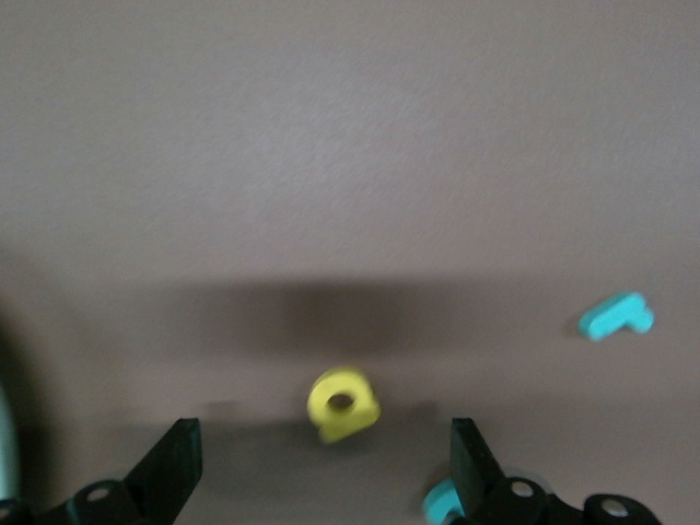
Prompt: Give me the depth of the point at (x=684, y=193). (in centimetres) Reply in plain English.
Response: The camera is separated from the point at (x=684, y=193) by 17.4 centimetres.

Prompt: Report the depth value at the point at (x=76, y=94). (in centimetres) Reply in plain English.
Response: The camera sees the point at (x=76, y=94) at a depth of 15.9 centimetres.

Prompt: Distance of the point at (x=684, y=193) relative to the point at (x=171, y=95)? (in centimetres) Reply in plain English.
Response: Between the point at (x=171, y=95) and the point at (x=684, y=193), the distance is 21.0 centimetres.

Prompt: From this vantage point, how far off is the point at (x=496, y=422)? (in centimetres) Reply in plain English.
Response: The distance from the camera to the point at (x=496, y=422) is 17.9 centimetres.

